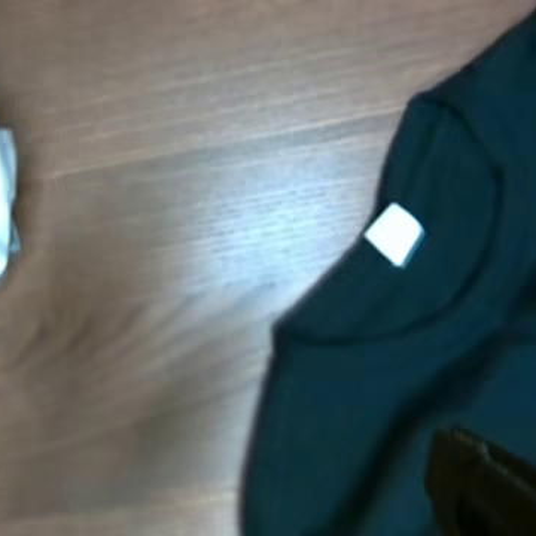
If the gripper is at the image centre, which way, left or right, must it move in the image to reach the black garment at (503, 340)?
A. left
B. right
B

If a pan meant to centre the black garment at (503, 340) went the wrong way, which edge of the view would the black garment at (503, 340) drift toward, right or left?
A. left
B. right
B

